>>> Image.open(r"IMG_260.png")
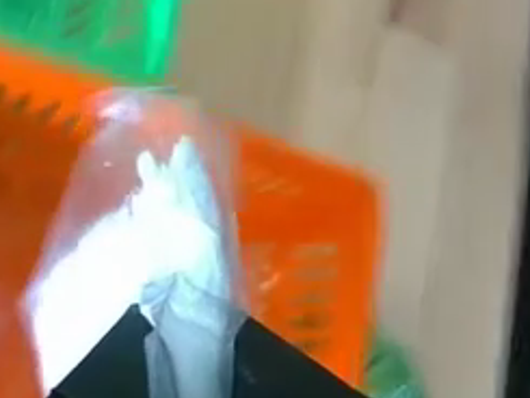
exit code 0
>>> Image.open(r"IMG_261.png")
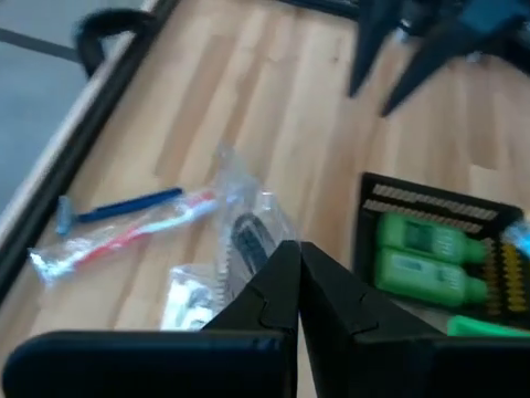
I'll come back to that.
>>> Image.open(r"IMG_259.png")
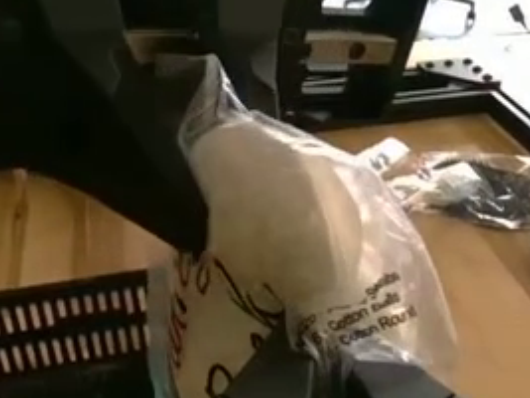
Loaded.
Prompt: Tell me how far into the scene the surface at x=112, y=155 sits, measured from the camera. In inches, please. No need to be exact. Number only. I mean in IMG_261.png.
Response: 15

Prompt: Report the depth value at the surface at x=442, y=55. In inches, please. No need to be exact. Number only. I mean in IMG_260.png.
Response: 12

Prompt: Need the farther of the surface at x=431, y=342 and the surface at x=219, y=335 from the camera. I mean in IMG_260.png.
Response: surface at x=431, y=342

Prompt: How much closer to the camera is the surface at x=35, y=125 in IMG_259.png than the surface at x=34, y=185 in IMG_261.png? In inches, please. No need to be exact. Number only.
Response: 7

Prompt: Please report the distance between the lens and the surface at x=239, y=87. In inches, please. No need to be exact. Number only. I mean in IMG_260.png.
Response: 10

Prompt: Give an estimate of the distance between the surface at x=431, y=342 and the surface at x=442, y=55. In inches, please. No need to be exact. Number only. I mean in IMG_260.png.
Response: 5

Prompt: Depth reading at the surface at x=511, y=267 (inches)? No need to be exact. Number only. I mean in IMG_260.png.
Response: 13

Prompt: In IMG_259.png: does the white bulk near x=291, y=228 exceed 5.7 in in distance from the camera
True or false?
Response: False

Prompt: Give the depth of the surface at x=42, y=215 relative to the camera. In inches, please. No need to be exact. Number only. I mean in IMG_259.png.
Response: 18

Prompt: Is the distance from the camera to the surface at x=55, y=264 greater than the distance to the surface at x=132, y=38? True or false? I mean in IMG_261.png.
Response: False

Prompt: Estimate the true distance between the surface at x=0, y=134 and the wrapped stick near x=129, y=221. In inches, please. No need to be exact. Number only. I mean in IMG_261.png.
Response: 53

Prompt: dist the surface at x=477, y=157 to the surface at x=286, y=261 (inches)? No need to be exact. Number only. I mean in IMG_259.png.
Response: 17

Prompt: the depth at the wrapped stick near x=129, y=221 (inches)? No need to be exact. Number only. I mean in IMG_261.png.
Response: 13

